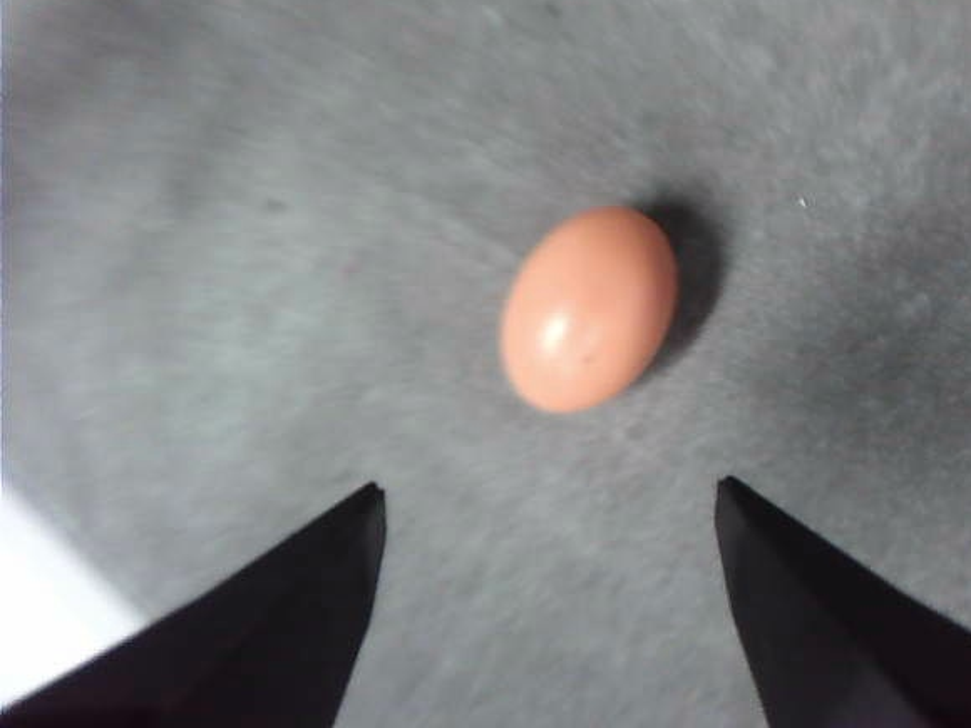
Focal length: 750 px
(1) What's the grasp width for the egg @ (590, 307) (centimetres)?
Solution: Around 5.8 centimetres, I'd say.
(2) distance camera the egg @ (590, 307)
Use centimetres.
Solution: I'd estimate 19.0 centimetres.
